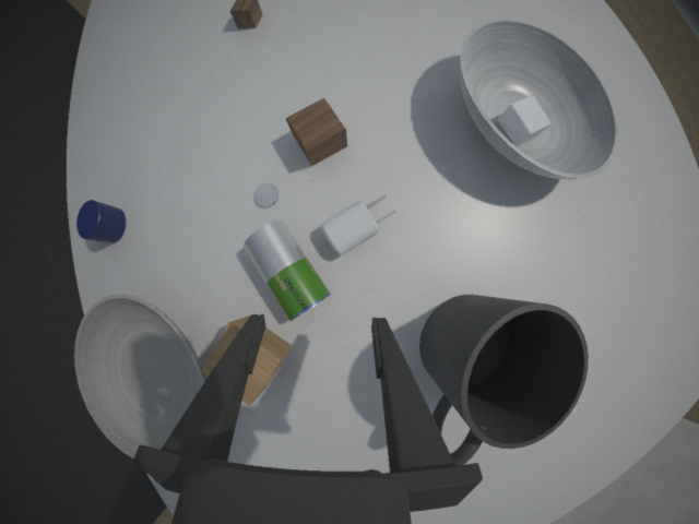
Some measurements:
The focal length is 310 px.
the cube near (x=264, y=361) distance to camera = 18.2 centimeters.
est. distance the coin near (x=265, y=195) to the mug near (x=507, y=370) = 22.3 centimeters.
the coin near (x=265, y=195) camera distance = 22.6 centimeters.
distance camera to the bowl near (x=134, y=371) = 21.9 centimeters.
the battery near (x=285, y=269) distance from viewpoint = 19.2 centimeters.
3D dist the surface at (x=413, y=145) to the charger near (x=352, y=226) = 8.6 centimeters.
the battery near (x=285, y=269) ↔ the surface at (x=286, y=350) distance = 5.7 centimeters.
